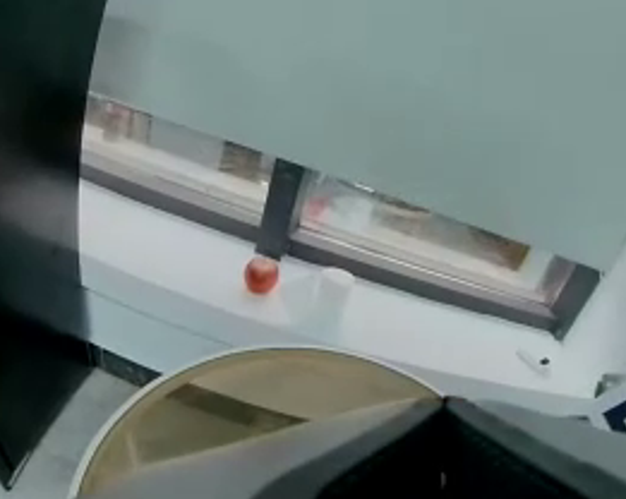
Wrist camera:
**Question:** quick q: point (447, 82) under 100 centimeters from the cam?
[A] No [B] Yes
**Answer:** [B]

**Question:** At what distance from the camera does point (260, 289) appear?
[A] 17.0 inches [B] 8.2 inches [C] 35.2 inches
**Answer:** [C]

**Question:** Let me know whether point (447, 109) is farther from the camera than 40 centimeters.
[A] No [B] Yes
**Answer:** [B]

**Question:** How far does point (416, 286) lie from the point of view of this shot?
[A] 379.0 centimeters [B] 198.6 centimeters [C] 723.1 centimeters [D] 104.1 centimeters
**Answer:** [D]

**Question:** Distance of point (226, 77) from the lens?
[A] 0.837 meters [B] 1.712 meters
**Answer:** [A]

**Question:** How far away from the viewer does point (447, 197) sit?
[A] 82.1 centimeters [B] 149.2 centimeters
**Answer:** [A]

